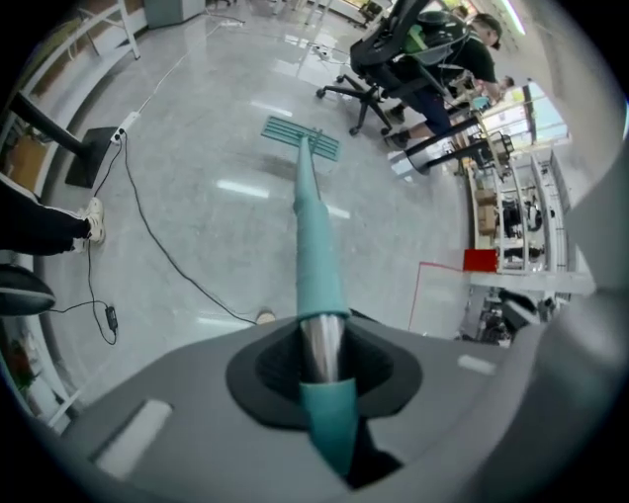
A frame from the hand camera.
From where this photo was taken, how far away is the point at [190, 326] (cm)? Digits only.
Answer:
51.0
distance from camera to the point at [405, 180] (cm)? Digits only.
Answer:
106.9
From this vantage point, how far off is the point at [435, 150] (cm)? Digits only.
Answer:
139.4
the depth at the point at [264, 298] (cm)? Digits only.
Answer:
65.2
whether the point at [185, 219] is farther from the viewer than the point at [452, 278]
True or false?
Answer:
False.
